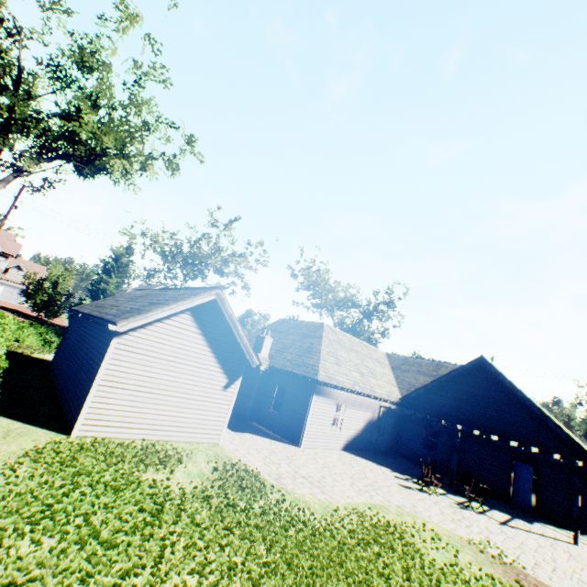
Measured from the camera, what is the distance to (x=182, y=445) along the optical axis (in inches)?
413

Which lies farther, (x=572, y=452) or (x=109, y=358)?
(x=572, y=452)

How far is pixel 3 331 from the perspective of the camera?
13828mm

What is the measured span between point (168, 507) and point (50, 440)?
13.6ft

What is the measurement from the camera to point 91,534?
4945 millimetres

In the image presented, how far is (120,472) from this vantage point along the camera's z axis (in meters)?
7.20

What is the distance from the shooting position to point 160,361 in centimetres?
1028

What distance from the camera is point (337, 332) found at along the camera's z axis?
79.4 feet

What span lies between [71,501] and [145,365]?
4.68 metres

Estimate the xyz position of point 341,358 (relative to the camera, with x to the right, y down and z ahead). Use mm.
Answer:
(3327, 4468, 20281)

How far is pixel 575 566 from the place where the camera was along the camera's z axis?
32.0 ft

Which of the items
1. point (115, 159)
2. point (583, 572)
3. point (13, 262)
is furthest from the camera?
point (13, 262)

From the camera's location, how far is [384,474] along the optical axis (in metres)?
14.4

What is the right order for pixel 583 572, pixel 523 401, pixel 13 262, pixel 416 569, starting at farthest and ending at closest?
pixel 13 262 > pixel 523 401 > pixel 583 572 > pixel 416 569

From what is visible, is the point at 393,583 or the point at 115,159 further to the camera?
the point at 115,159

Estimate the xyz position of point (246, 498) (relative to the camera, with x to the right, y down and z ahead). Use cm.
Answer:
(-126, 549, 786)

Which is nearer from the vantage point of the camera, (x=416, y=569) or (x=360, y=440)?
(x=416, y=569)

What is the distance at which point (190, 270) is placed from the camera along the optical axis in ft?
86.2

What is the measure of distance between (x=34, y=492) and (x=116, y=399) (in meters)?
3.87

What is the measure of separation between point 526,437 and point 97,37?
33.6 m

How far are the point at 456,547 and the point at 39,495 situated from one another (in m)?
10.7

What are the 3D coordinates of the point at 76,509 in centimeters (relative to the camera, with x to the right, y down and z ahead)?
(-409, 407, 553)

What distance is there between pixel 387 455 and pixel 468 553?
11649 millimetres
